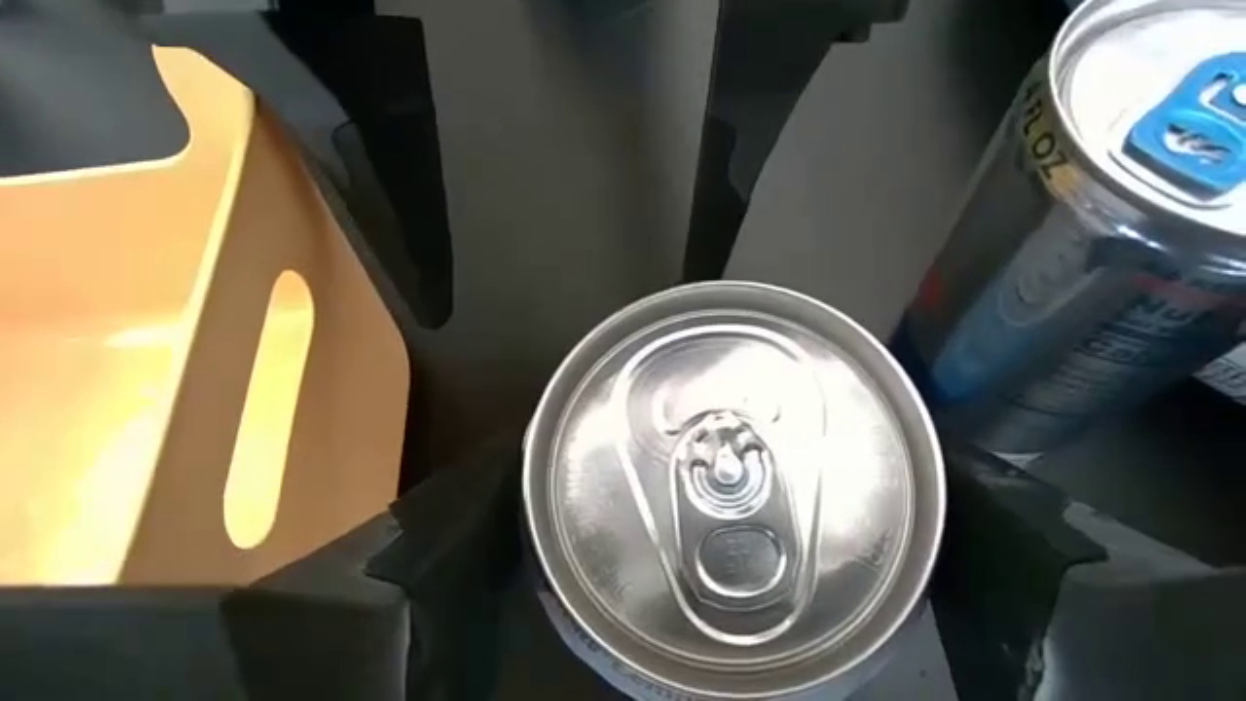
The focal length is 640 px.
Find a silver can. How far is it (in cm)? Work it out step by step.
Location: (732, 460)
Edges: (524, 490), (943, 490)
Size in pixels = 943 - 524 = 419 px
Real size ≈ 5.6 cm
Depth = focal length * real size / size in pixels = 640 * 5.6 / 419 = 8.6 cm
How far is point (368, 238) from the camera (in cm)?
13.9
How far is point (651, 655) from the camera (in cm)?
8.0
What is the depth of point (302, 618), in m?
0.046
